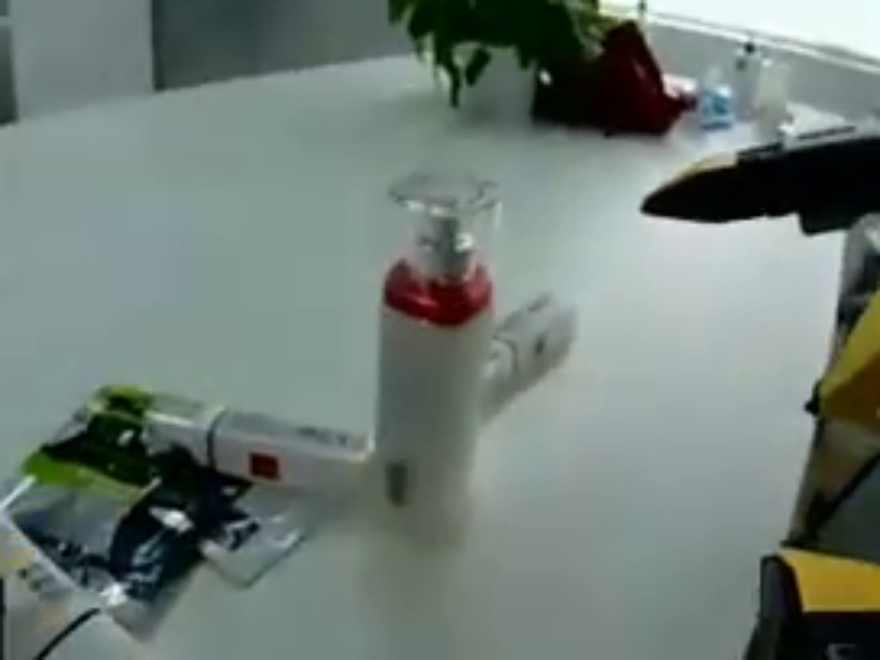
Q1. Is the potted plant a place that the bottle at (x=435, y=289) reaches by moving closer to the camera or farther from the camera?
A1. farther

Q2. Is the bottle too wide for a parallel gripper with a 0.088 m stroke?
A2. nope

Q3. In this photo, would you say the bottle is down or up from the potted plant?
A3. down

